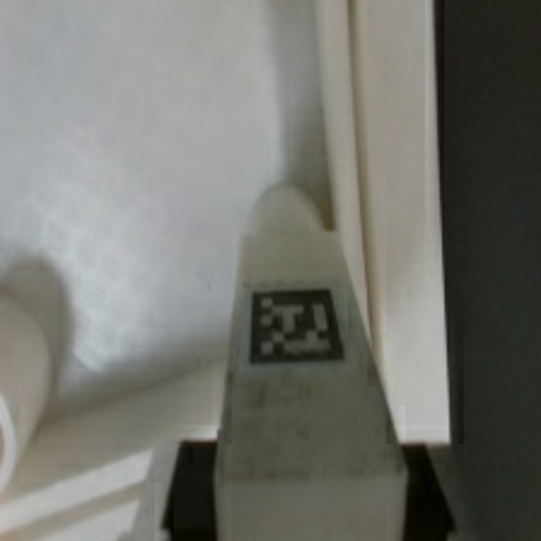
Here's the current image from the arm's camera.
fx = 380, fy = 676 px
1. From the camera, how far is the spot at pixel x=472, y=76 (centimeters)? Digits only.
13.5
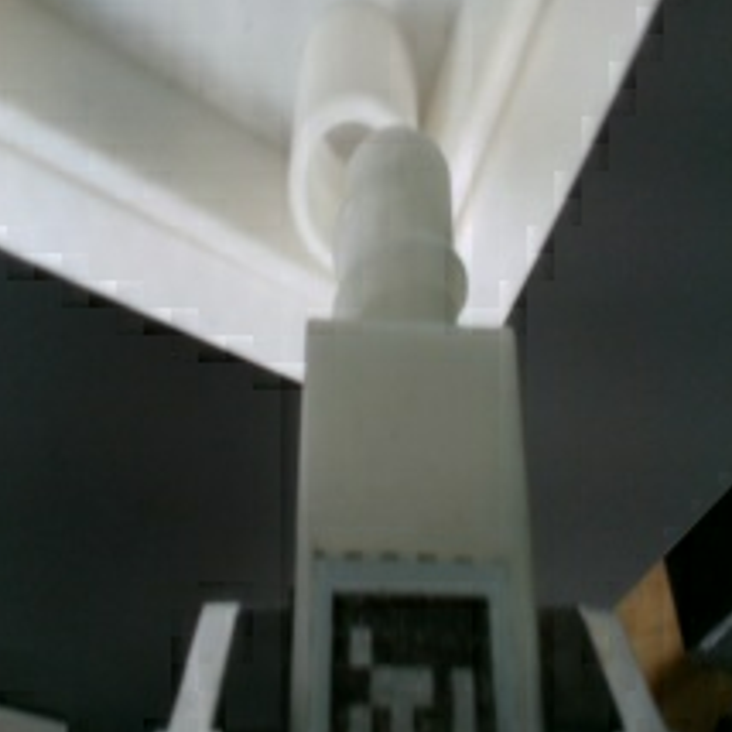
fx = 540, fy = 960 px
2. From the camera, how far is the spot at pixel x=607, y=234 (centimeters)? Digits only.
17.6
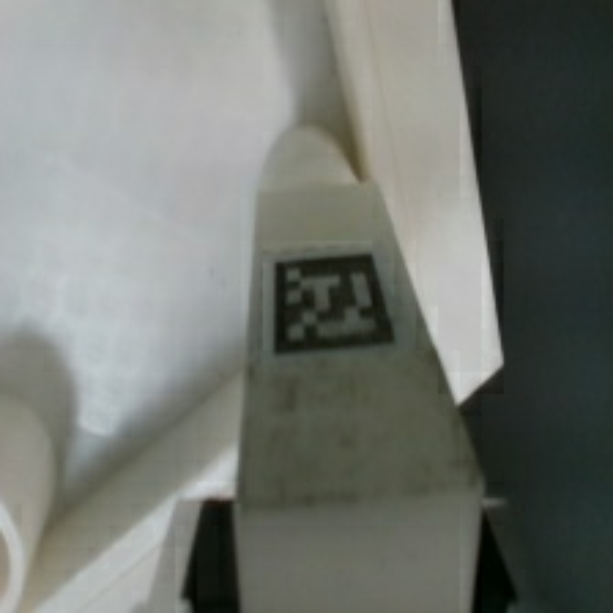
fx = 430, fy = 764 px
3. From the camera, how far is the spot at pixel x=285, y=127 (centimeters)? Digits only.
13.8
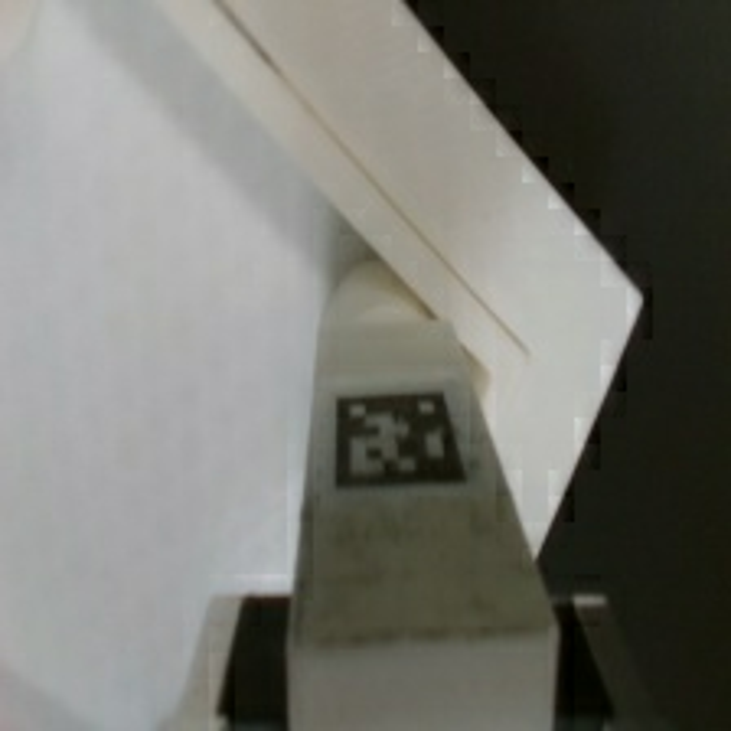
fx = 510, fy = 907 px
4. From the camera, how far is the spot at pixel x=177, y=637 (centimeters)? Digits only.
16.1
